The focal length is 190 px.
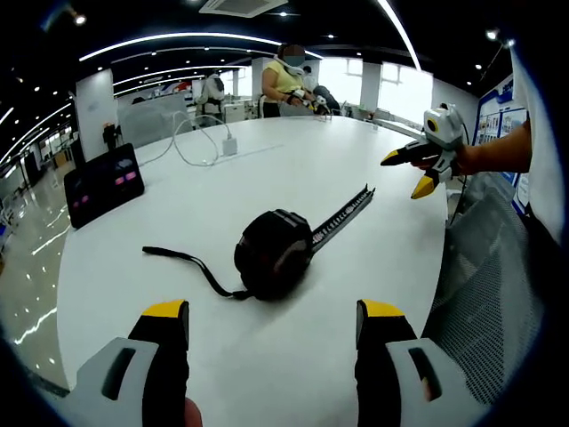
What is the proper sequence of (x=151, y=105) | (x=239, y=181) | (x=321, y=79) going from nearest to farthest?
(x=239, y=181) < (x=151, y=105) < (x=321, y=79)

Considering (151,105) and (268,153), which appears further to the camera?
(151,105)

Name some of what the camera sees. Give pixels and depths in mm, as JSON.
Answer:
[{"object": "case", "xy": [273, 253], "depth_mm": 160}]

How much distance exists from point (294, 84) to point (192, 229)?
163.8 cm

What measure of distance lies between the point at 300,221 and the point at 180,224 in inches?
8.94

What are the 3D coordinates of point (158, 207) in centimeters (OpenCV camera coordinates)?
(-25.4, -1.7, 33.7)

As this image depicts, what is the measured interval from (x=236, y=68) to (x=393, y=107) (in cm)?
550.4

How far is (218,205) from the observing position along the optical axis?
34.6 cm

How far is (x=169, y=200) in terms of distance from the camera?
1.171ft

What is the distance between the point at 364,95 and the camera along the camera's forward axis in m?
4.36

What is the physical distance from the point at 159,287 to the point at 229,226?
15.0 centimetres

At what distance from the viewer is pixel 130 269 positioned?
0.21 m

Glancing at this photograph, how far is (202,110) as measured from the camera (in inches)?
94.95

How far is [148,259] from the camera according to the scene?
232 mm

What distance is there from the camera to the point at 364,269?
0.777 ft

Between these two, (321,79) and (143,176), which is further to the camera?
(321,79)

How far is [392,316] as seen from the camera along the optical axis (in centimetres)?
7.7

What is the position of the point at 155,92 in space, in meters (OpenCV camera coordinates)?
(-4.322, -4.311, 4.369)
